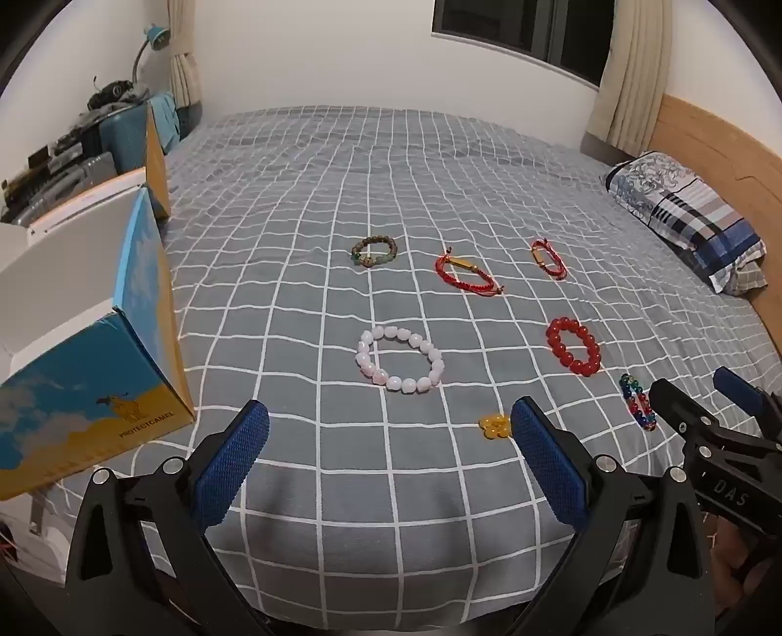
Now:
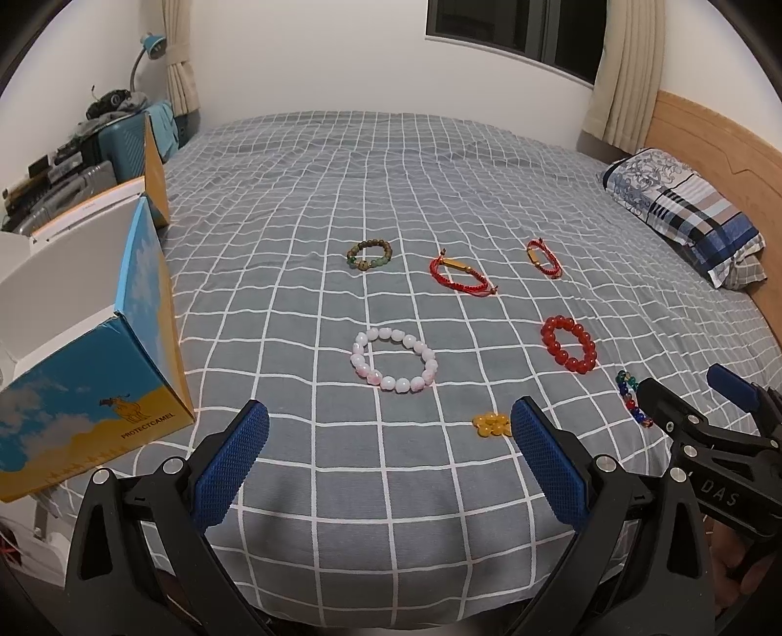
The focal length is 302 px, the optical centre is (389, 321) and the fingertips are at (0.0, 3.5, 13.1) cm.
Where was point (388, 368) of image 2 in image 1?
[394, 368]
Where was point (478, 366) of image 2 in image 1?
[485, 366]
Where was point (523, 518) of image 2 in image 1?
[528, 521]
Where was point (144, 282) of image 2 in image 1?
[143, 275]
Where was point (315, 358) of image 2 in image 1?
[319, 357]
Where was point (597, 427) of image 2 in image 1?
[602, 430]
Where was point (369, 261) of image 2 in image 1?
[374, 258]
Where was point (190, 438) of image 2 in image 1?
[190, 438]
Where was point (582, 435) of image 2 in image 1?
[588, 437]
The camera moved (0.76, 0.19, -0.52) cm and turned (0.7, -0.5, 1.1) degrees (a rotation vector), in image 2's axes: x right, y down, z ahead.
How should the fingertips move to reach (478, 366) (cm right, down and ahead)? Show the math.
In image 1: (485, 366)
Lens distortion: too large to triangulate
Depth by eye ~ 25.8 cm
Right of the camera ~ 8.0 cm
Down from the camera ~ 3.9 cm
Offset = (right, down, depth) - fingertips = (8.0, 3.9, 25.8) - (0.0, 3.5, 13.1) = (8.0, 0.4, 12.7) cm
Would the fingertips close on that exact spot? no
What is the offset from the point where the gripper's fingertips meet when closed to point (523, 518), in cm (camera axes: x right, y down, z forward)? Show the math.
In image 1: (528, 521)
Lens distortion: too large to triangulate
Depth by eye ~ 15.9 cm
Right of the camera ~ 9.2 cm
Down from the camera ~ 13.5 cm
Offset = (right, down, depth) - fingertips = (9.2, 13.5, 15.9) - (0.0, 3.5, 13.1) = (9.2, 10.0, 2.8) cm
Would the fingertips close on that exact spot? no
